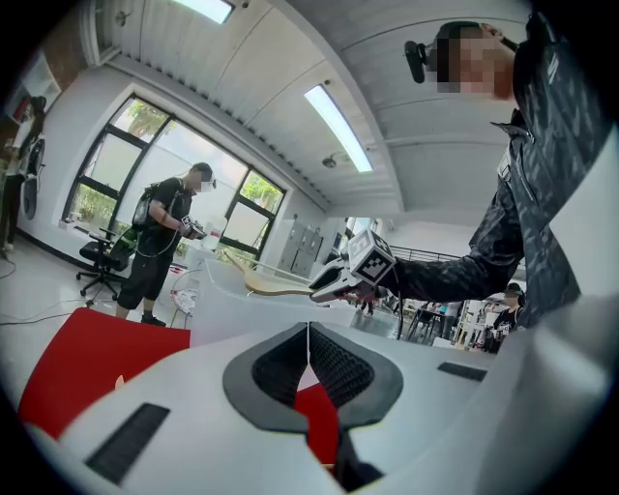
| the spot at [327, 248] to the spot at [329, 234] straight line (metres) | 0.53 |
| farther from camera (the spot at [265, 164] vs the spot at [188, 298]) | spot at [265, 164] |
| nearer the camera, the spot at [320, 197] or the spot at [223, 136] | spot at [223, 136] |
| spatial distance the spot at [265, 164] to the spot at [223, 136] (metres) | 0.89 |
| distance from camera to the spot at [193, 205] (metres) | 2.09 |
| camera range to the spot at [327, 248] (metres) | 3.79 |
